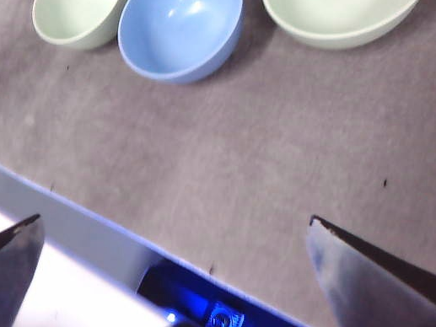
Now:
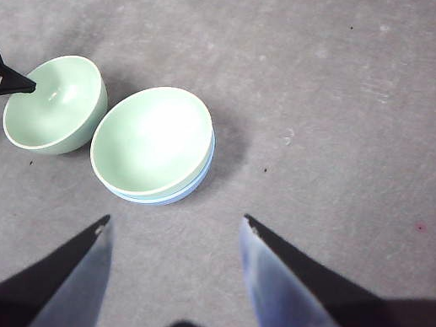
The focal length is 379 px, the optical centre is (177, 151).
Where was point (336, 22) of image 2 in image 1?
out of view
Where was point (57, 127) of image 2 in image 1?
[87, 27]
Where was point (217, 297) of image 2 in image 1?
[259, 171]
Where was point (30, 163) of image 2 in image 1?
[67, 68]
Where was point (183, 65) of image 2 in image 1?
out of view
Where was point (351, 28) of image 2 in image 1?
out of view
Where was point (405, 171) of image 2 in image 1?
out of view
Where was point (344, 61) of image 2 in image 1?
out of view
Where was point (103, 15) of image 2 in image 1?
out of view
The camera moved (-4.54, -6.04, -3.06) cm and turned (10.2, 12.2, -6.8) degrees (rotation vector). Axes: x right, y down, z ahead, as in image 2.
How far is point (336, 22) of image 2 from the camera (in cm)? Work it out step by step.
Match in image 1: out of view, so can't triangulate
Depth ≈ 51.3 cm
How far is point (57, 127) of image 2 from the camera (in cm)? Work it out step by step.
Match in image 1: (87, 27)
Lens distortion: small
With the camera's turn undone = (87, 27) rotated by (-10.2, -12.2, 6.8) degrees = (14, 78)
Parallax in y = 78 − 127 = -49 px
Pixels from centre = 78 − 151 = -73 px
Depth = (focal length × move down − pixels from centre × move ahead) / parallax = (379 × (-6.04) − (-73) × (-3.06)) / (-49) = (-2289.16 − 223.38) / (-49) = -2512.54 / (-49) = 51.3 cm
